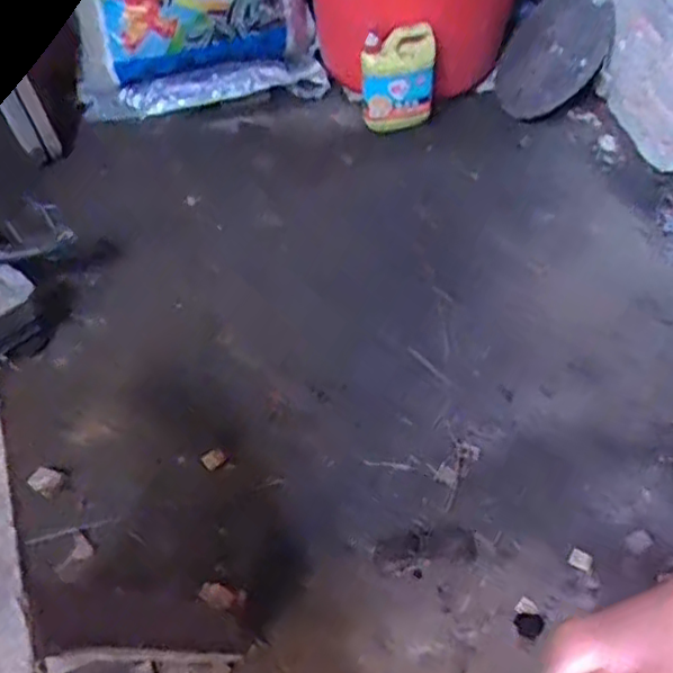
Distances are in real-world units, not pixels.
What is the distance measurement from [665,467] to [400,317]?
0.51 meters

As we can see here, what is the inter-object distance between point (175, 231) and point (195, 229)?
0.150ft

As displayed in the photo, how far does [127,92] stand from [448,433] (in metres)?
1.09

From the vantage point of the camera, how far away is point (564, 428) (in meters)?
1.06

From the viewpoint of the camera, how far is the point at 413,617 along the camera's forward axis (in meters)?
0.89

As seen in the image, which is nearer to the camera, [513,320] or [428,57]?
[513,320]

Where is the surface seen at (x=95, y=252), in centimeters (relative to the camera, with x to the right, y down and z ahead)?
(-48.8, -17.0, 144.9)

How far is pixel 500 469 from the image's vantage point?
1004mm

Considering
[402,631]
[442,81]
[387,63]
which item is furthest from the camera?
[442,81]

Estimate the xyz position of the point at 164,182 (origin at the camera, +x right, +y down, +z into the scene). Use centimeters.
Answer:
(-36.5, -32.7, 152.4)

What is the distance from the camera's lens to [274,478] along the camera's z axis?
1.01 metres

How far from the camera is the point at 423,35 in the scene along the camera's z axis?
1.43 metres

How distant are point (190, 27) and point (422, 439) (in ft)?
3.43

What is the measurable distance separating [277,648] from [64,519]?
34.8cm

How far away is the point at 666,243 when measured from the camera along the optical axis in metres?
1.30

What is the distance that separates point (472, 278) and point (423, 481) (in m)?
0.39

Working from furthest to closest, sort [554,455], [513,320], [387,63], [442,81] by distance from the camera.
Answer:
[442,81] > [387,63] > [513,320] > [554,455]

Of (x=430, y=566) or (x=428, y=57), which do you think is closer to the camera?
(x=430, y=566)

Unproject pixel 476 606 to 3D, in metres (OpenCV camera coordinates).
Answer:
(0.175, 0.336, 0.892)

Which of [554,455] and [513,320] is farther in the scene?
[513,320]

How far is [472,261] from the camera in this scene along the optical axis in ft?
4.03

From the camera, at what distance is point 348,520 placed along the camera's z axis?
3.176ft

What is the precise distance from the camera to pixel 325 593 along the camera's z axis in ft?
3.00
